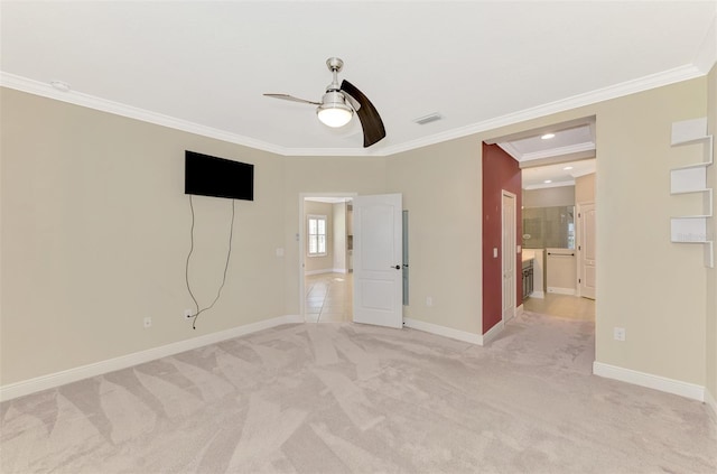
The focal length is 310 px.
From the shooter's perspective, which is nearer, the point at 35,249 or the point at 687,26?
the point at 687,26

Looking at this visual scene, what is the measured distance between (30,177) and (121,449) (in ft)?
8.32

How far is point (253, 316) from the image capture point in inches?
179

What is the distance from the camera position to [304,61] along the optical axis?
7.93 feet

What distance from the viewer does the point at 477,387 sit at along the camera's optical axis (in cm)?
283

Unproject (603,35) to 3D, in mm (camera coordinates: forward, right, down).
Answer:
(2158, 1731, -1426)

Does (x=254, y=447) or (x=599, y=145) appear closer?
(x=254, y=447)

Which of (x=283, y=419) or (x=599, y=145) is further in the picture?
(x=599, y=145)

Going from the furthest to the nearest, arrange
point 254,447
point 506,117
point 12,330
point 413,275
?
point 413,275 → point 506,117 → point 12,330 → point 254,447

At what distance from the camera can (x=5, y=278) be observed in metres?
2.66

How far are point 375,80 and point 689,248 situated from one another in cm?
307

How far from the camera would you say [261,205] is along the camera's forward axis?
4652 mm

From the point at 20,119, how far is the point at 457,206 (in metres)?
4.65

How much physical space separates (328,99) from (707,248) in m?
3.23

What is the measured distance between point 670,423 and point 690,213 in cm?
170

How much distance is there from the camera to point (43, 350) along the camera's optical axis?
283cm

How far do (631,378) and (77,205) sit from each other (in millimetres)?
5608

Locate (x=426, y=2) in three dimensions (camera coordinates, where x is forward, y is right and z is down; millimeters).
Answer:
(1849, 411, -1419)

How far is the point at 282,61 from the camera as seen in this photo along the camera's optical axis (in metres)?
2.43

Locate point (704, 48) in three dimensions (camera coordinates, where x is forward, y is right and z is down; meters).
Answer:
(2.30, 2.60, -1.42)

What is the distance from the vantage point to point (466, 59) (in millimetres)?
2438

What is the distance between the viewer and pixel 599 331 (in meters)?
3.05

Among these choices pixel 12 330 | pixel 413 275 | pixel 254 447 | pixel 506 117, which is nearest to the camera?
pixel 254 447
